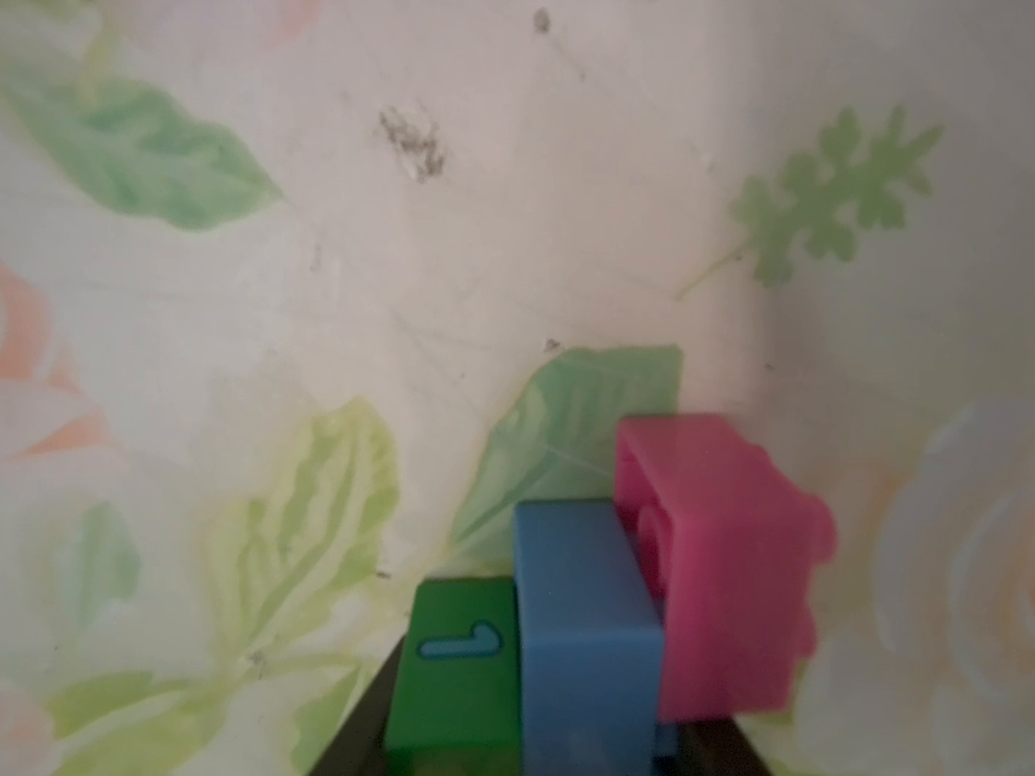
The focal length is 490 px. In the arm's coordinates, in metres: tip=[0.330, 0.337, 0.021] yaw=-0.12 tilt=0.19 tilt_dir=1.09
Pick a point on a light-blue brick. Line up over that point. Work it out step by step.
Light-blue brick: at (584, 631)
Where the gripper would land: (536, 604)
Gap right in the picture ≈ 0.005 m
Gap up in the picture ≈ 0.026 m, after correcting for the viewing angle (in raw pixels, the point is below the landing spot)
Picture right, in the arm's axes = (cos(yaw), sin(yaw)) = (cos(-0.12), sin(-0.12)) = (0.993, -0.120)
Picture up, in the arm's axes = (-sin(yaw), cos(yaw)) = (0.120, 0.993)
Move = gap right * picture right + gap up * picture up = 0.005 * (0.993, -0.120) + 0.026 * (0.120, 0.993) = (0.008, 0.025) m
Target = tip + move = (0.330, 0.337) + (0.008, 0.025) = (0.338, 0.362) m
Length of the move = sqrt(0.008^2 + 0.025^2) = 0.026 m
Lined up already (within 0.02 m)? 0.026 >= 0.02, so no
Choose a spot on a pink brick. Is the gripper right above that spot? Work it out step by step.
Pink brick: at (718, 566)
Where the gripper would land: (536, 604)
Gap right in the picture ≈ 0.023 m
Gap up in the picture ≈ 0.034 m
Picture right, in the arm's axes = (cos(yaw), sin(yaw)) = (cos(-0.12), sin(-0.12)) = (0.993, -0.120)
Picture up, in the arm's axes = (-sin(yaw), cos(yaw)) = (0.120, 0.993)
Move = gap right * picture right + gap up * picture up = 0.023 * (0.993, -0.120) + 0.034 * (0.120, 0.993) = (0.027, 0.031) m
Target = tip + move = (0.330, 0.337) + (0.027, 0.031) = (0.357, 0.368) m
Length of the move = sqrt(0.027^2 + 0.031^2) = 0.041 m
Lined up (within 0.02 m)? 0.041 >= 0.02, so no
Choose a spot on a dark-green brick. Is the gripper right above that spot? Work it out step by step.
Dark-green brick: at (457, 662)
Where the gripper would land: (536, 604)
Gap right in the picture ≈ -0.014 m
Gap up in the picture ≈ 0.011 m, after correcting for the viewing angle (in raw pixels, the point is below the landing spot)
Picture right, in the arm's axes = (cos(yaw), sin(yaw)) = (cos(-0.12), sin(-0.12)) = (0.993, -0.120)
Picture up, in the arm's axes = (-sin(yaw), cos(yaw)) = (0.120, 0.993)
Move = gap right * picture right + gap up * picture up = -0.014 * (0.993, -0.120) + 0.011 * (0.120, 0.993) = (-0.013, 0.013) m
Target = tip + move = (0.330, 0.337) + (-0.013, 0.013) = (0.317, 0.350) m
Length of the move = sqrt((-0.013)^2 + 0.013^2) = 0.018 m
Lined up (within 0.02 m)? 0.018 < 0.02, so yes
